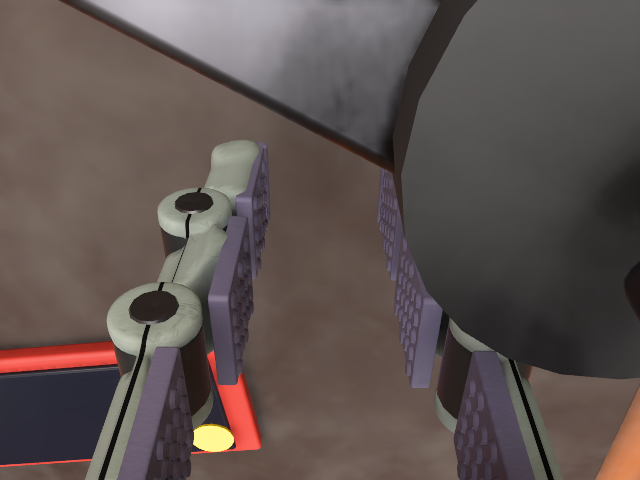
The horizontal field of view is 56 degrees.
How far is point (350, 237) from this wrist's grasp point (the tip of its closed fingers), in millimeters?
85

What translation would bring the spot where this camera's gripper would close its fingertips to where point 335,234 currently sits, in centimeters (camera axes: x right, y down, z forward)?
(0.5, 0.3, 8.3)

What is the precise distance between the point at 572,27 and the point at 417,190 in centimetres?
1.7

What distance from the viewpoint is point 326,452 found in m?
0.305

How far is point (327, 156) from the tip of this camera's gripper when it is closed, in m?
0.068

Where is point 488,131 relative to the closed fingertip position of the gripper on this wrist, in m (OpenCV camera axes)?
(0.012, -0.004, -0.092)

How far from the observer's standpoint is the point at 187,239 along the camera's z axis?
117 millimetres

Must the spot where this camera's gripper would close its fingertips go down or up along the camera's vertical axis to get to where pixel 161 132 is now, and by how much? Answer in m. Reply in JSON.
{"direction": "up", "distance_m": 0.031}

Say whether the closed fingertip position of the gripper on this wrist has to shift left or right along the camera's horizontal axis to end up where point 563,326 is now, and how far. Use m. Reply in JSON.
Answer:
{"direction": "right", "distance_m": 0.024}

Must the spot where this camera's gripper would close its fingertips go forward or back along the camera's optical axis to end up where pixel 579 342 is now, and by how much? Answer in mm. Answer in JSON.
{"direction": "back", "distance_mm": 78}

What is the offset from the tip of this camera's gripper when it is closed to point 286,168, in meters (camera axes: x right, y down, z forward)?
(-0.013, -0.020, 0.067)

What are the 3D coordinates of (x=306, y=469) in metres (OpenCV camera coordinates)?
(-0.007, 0.120, 0.314)

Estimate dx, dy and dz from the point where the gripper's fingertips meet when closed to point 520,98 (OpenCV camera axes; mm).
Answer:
(14, -6, -94)

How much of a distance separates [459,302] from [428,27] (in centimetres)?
2.6

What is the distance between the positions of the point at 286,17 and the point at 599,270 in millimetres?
37

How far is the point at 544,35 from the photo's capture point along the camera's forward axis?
4.3cm

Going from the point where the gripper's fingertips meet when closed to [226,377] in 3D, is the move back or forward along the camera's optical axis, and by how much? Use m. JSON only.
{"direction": "back", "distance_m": 0.029}

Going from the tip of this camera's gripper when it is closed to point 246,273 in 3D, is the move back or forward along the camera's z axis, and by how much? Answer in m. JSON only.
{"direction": "back", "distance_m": 0.019}

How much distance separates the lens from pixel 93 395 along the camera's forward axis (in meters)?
0.261

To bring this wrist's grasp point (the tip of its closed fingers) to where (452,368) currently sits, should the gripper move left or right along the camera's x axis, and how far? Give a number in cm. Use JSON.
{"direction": "right", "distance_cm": 2.1}
